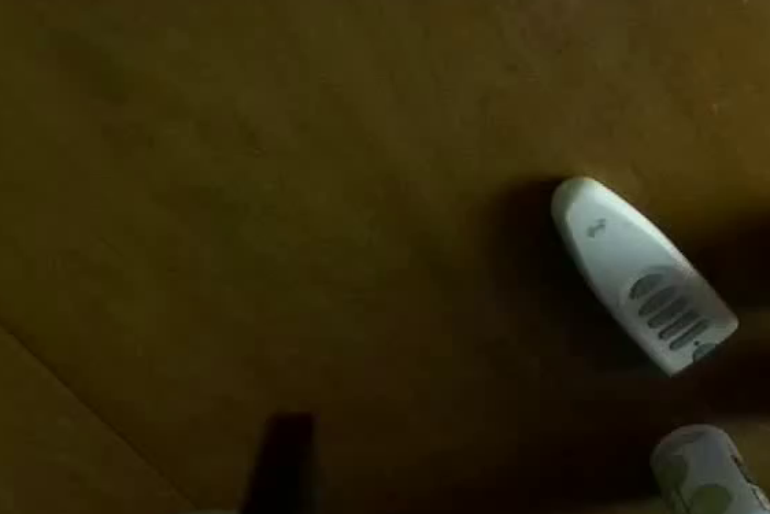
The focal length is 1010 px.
To keep a napkin apart from the white remote, which side of the photo, left or right, should it be placed on?
Answer: Left
If you stood behind the camera looking the way it points, which hand would be on the side of the white remote: left or right?
Answer: Right
